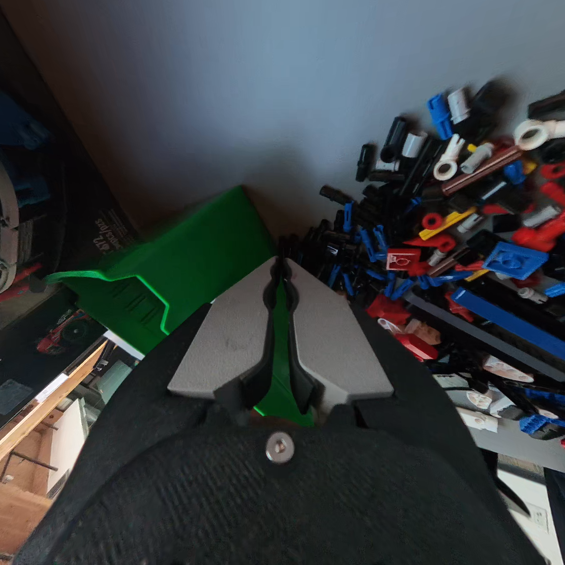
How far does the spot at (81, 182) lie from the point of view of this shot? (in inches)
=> 9.0in
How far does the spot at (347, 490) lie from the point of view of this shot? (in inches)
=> 1.7in
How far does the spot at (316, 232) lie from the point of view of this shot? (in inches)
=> 6.1in
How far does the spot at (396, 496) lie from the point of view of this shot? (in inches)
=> 1.7in
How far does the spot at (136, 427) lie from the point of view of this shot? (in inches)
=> 2.2in
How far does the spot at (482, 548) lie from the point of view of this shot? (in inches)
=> 1.5in
